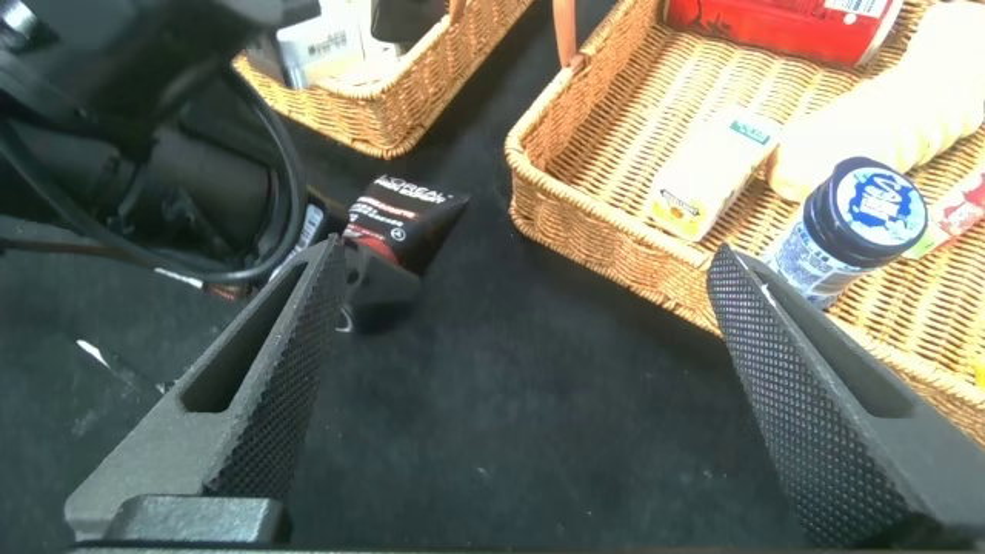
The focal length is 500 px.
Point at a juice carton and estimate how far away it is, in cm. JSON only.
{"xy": [708, 170], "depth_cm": 29.9}
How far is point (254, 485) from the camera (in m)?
0.08
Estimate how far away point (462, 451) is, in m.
0.29
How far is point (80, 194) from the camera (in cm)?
17.0
